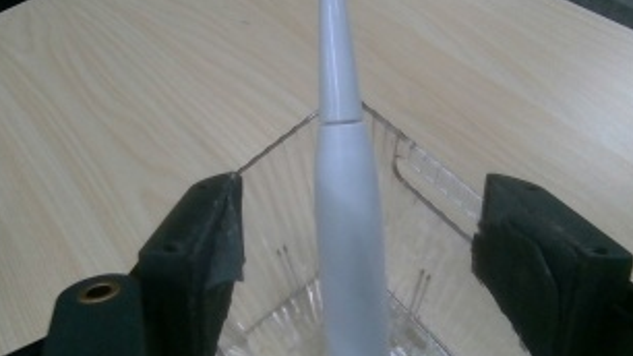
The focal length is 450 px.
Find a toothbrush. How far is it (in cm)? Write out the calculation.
Pixel: (346, 179)
Opposite edges: (314, 175), (374, 171)
Size in the image = sqrt((374 - 314)**2 + (175 - 171)**2) = 60 px
Real size ~ 1.9 cm
Depth = focal length * real size / size in the image = 450 * 1.9 / 60 = 14.2 cm
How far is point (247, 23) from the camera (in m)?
0.383
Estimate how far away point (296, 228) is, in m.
0.197
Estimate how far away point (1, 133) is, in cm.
32.9
